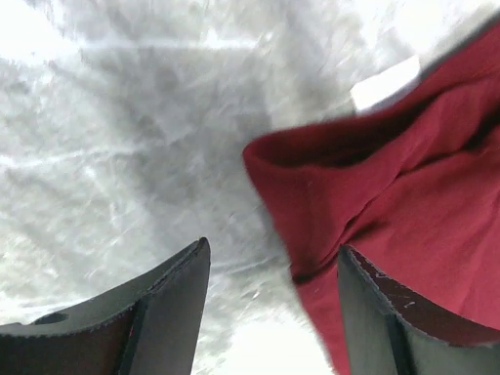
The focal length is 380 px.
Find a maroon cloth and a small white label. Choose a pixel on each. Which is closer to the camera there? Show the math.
Maroon cloth: at (466, 187), depth ~ 19.3 cm
Small white label: at (398, 77), depth ~ 16.0 cm
Depths: 16.0 < 19.3
Closer: small white label
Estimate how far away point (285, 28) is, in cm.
13.4
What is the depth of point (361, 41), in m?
0.146
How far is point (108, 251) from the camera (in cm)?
15.9
